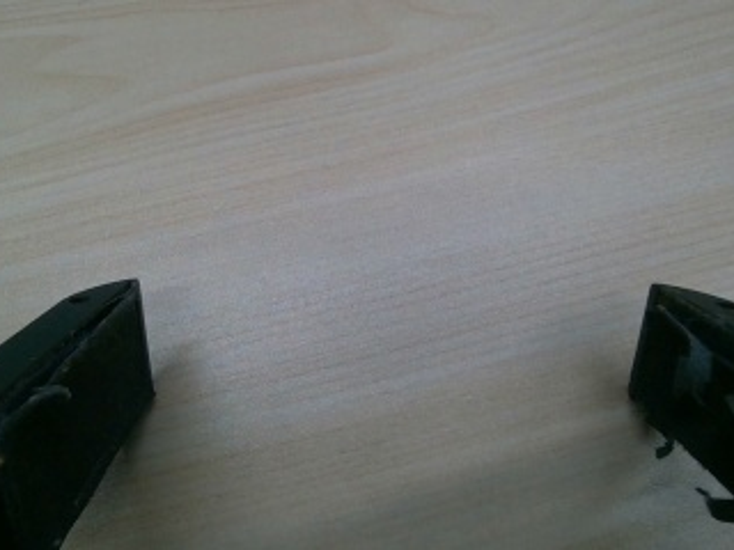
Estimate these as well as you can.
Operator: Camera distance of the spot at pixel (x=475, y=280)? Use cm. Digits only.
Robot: 12.0
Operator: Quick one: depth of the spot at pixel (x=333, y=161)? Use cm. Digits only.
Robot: 13.4
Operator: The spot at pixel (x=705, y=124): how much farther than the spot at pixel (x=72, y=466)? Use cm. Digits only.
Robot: 7.4
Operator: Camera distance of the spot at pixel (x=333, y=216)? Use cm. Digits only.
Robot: 12.7
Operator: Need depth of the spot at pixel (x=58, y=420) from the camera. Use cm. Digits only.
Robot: 6.5
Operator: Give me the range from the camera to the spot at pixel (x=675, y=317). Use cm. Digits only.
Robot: 8.2
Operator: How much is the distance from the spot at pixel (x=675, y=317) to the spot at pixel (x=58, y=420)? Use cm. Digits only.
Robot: 9.3
